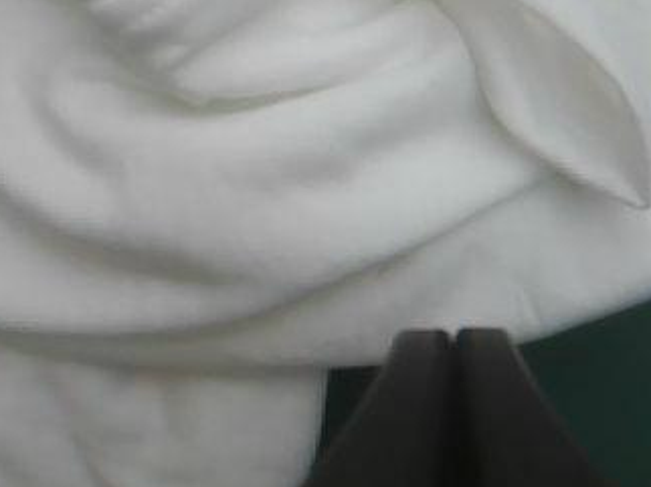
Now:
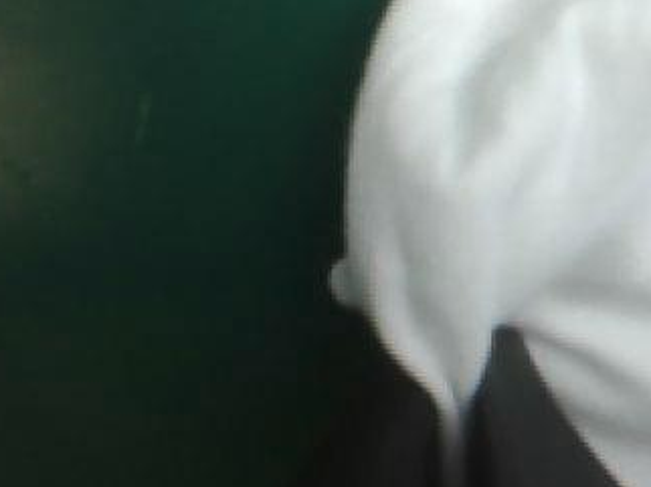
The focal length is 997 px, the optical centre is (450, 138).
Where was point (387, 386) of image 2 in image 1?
on the gripper
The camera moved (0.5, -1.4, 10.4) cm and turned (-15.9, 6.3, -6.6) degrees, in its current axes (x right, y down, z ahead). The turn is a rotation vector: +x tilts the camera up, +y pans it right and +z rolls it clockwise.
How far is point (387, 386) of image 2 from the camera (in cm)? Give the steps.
Same point in image 1: it moves with the camera, so can't triangulate
Depth by eye ≈ 10.0 cm
